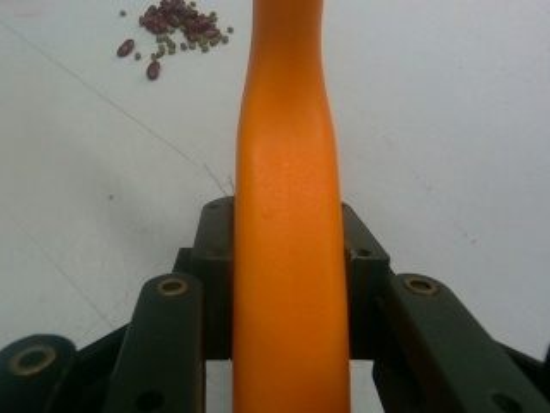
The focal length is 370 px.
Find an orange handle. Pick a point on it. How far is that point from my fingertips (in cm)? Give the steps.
Where the fingertips would meet: pixel (269, 235), depth ≈ 11.2 cm
Orange handle: pixel (289, 293), depth ≈ 7.3 cm
Forward = object depth − fingertip depth = 7.3 − 11.2 = -3.9 cm
Right of the fingertips ≈ 0.1 cm
Down from the fingertips ≈ 0.9 cm
Total distance = √(forward² + right² + down²) = √((-3.9)² + 0.1² + 0.9²) = 4.0 cm
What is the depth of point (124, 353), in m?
0.056
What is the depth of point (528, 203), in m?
0.197
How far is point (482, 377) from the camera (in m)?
0.051
